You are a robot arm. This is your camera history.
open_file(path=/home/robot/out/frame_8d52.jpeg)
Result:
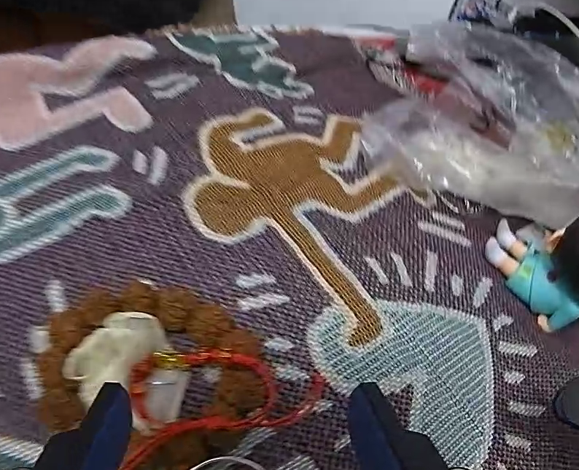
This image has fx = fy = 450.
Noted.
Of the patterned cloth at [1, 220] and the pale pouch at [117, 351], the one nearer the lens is the pale pouch.
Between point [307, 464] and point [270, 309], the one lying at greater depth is point [270, 309].
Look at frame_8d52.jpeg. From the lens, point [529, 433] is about 20.3 cm away.
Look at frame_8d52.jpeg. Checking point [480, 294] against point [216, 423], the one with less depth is point [216, 423].
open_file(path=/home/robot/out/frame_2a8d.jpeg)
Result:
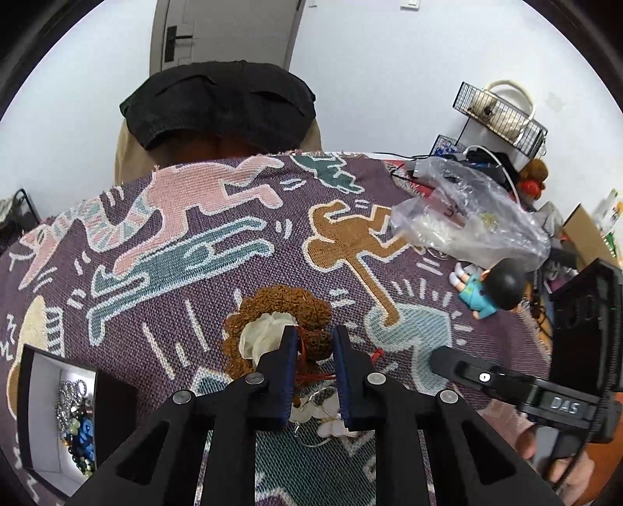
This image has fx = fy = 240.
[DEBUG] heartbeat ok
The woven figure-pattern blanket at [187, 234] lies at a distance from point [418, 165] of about 34.4 cm.
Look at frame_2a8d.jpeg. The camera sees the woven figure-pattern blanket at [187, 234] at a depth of 24.7 cm.
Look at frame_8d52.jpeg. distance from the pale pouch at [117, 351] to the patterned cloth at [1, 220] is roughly 11.7 cm
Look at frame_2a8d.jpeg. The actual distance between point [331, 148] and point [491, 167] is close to 100.0 cm.
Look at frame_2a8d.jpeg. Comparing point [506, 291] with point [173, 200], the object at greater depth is point [173, 200].
